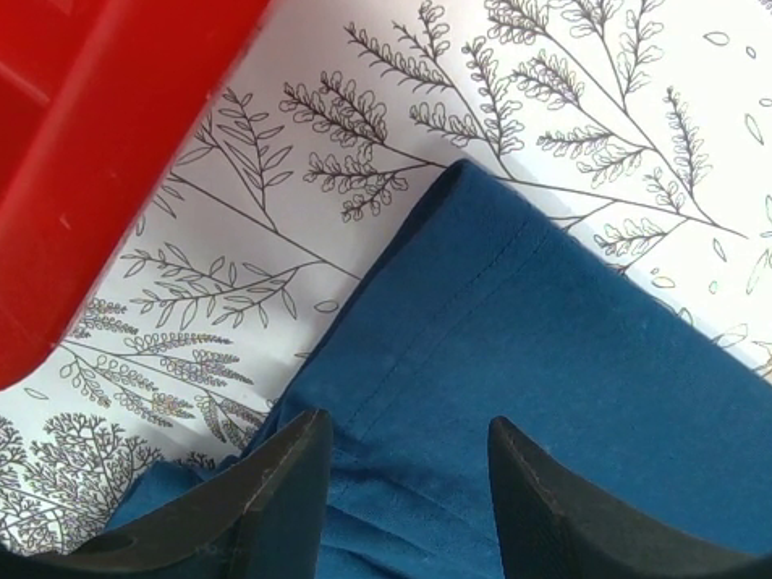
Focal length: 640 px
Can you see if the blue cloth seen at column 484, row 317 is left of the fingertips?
nope

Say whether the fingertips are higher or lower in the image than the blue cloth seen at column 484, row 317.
lower

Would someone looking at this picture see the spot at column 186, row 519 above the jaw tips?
nope

